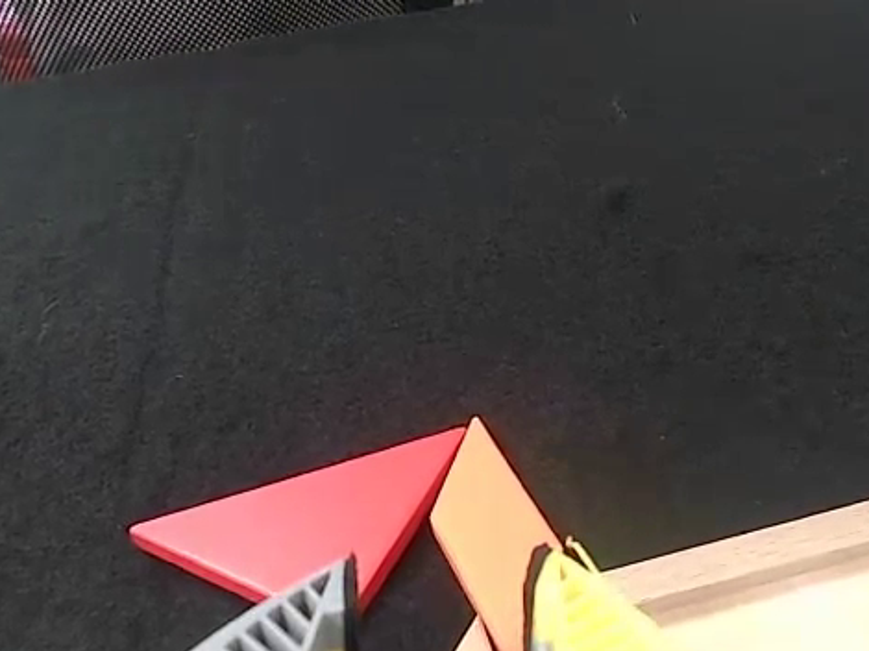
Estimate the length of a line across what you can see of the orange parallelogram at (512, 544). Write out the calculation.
Real size: about 2.5 cm
Endpoints: (456, 574), (547, 526)
Apparent size = sqrt((547 - 456)^2 + (574 - 526)^2) = 103 px
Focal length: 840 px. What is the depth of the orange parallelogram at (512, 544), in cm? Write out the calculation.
Distance from the camera = focal length * real size / apparent size = 840 * 2.5 / 103 = 20.4 cm
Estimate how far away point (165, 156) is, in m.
0.34
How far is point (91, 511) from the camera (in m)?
0.23
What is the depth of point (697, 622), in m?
0.19
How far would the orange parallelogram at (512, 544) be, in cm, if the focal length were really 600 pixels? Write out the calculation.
Distance from the camera = focal length * real size / apparent size = 600 * 2.5 / 103 = 14.6 cm
